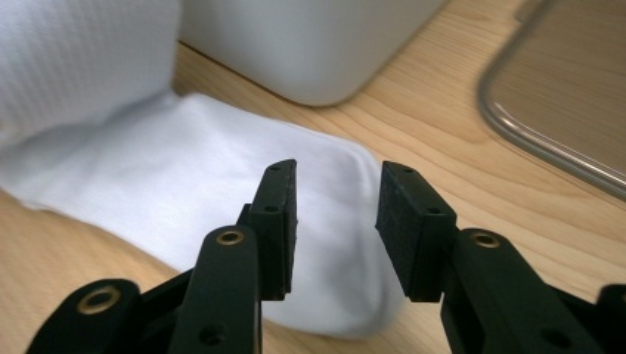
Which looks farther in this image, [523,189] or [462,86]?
[462,86]

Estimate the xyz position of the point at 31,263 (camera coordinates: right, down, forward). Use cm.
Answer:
(-12.3, 3.8, 13.9)

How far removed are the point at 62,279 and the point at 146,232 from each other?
0.04m

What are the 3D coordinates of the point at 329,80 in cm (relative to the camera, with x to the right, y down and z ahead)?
(0.9, -4.8, 16.1)

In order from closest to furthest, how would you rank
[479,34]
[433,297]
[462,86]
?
[433,297], [462,86], [479,34]

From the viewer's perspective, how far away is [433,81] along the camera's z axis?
7.50 inches

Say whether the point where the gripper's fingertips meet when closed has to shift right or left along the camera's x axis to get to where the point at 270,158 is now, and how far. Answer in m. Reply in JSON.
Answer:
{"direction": "left", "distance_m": 0.030}

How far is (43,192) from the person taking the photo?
6.08 inches

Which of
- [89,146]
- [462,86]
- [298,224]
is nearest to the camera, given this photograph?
[298,224]

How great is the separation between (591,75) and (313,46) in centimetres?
17.1

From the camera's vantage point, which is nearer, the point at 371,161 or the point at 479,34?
the point at 371,161

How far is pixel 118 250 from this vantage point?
142 mm

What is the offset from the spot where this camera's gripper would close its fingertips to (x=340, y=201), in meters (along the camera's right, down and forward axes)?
(0.004, 0.005, 0.038)

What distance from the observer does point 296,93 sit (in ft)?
0.56

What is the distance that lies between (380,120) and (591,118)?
0.375 ft

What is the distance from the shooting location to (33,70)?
12.7 centimetres

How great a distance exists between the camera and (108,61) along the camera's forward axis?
0.483 feet

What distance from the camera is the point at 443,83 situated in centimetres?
19.0

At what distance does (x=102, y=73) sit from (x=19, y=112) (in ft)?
0.12

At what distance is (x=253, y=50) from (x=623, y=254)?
0.19 m

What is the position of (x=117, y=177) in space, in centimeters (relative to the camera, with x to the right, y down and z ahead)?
(-9.6, 0.0, 15.7)

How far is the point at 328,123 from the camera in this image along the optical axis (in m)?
0.18

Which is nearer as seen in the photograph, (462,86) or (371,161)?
(371,161)

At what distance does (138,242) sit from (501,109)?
197mm

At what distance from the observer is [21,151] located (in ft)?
0.51

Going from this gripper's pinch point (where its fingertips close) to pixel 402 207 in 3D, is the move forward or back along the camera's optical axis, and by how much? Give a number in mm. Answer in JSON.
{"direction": "back", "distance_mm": 29}

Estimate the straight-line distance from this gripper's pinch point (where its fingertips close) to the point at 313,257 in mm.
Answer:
38
